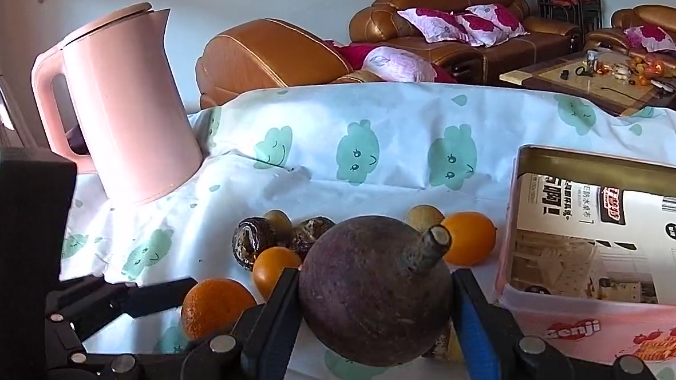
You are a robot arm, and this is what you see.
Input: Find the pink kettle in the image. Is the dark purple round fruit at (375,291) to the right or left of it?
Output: Right.
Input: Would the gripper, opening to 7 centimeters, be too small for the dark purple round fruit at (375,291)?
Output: Nope.
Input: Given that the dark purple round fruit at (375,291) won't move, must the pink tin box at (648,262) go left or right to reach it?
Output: Left.
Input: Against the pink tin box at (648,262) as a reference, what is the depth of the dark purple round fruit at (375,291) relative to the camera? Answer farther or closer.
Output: Closer.
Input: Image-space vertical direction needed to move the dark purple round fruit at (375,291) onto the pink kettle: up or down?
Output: Up.
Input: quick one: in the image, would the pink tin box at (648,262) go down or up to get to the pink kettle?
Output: Up.
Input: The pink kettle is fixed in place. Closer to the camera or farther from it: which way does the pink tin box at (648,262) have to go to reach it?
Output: Farther.
